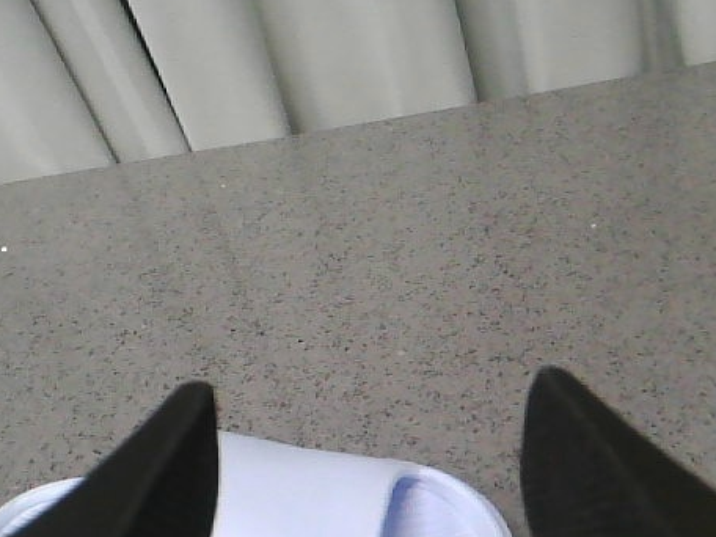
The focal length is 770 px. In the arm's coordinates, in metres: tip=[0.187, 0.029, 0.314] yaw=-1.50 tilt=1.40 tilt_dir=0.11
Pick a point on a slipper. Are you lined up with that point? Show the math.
Slipper: pixel (324, 533)
Spot straight below the gripper: below the image
Error right in the image ≈ -0.056 m
Error up in the image ≈ 0.103 m
Image right, in the arm's axes = (cos(yaw), sin(yaw)) = (cos(-1.50), sin(-1.50)) = (0.071, -0.997)
Image up, in the arm's axes = (-sin(yaw), cos(yaw)) = (0.997, 0.071)
Move = error right × image right + error up × image up = -0.056 × (0.071, -0.997) + 0.103 × (0.997, 0.071) = (0.099, 0.063) m
Goal = tip + move = (0.187, 0.029) + (0.099, 0.063) = (0.286, 0.092) m
Distance to move = √(0.099² + 0.063²) = 0.117 m
Lined up (within 0.02 m)? 0.117 ≥ 0.02, so no
